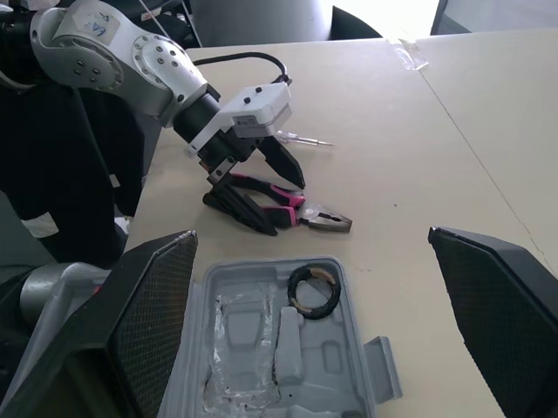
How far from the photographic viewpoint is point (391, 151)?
434 mm

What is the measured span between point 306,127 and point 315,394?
333mm

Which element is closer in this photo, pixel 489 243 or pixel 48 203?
pixel 489 243

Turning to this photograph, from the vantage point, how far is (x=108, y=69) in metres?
0.28

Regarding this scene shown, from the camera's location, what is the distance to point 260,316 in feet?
0.92

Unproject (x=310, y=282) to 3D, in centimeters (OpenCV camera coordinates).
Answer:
(2.7, 6.3, 30.0)

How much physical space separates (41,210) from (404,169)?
0.65 meters

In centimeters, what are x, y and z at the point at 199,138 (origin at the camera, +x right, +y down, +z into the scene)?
(-7.1, -6.4, 30.6)

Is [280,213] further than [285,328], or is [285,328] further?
[280,213]

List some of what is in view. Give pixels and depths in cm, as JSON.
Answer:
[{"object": "tape roll", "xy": [312, 292], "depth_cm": 29.2}, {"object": "case", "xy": [288, 349], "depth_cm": 25.6}, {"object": "pliers", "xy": [293, 206], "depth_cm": 34.7}]

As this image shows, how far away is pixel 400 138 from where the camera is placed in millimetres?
448

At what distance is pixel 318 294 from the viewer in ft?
0.95

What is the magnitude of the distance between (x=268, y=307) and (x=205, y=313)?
0.05m

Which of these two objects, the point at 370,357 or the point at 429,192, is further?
the point at 429,192

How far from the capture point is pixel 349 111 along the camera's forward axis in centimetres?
48.8

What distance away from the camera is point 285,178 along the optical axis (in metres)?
0.38

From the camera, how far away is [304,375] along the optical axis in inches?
9.68

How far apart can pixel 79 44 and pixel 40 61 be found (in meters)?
0.04
